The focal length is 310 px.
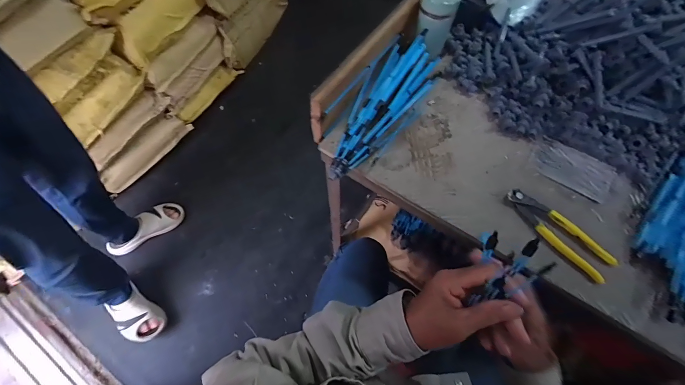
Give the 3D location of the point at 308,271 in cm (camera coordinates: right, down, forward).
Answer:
(-12.9, 29.8, 115.3)

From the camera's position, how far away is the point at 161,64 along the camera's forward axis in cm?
115.7

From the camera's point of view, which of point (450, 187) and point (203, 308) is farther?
point (203, 308)

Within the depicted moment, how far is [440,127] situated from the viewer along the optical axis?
1.787ft

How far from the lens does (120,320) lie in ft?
3.362

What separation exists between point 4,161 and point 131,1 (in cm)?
71.0

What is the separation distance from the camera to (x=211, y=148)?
4.611 feet

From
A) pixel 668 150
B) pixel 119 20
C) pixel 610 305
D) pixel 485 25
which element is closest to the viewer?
pixel 610 305

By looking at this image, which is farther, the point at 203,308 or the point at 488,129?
the point at 203,308

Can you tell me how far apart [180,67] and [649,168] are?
143.9 centimetres

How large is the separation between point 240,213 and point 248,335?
46.1cm

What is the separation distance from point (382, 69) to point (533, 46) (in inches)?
11.03

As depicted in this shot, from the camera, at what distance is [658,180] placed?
0.485 meters

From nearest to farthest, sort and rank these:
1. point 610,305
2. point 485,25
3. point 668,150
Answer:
point 610,305 < point 668,150 < point 485,25

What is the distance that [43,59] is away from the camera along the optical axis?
0.885 meters

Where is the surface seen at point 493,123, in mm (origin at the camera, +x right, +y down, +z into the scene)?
(271, -124, 547)

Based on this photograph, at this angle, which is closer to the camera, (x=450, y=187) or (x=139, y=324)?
(x=450, y=187)

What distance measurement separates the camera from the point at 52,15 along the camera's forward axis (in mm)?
858

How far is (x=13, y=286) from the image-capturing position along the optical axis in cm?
109.0

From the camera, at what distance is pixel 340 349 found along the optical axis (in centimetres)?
31.3

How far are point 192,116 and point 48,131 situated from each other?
2.277ft

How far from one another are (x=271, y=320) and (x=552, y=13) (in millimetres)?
1156

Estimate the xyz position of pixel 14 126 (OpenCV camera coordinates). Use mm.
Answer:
(-624, -125, 582)
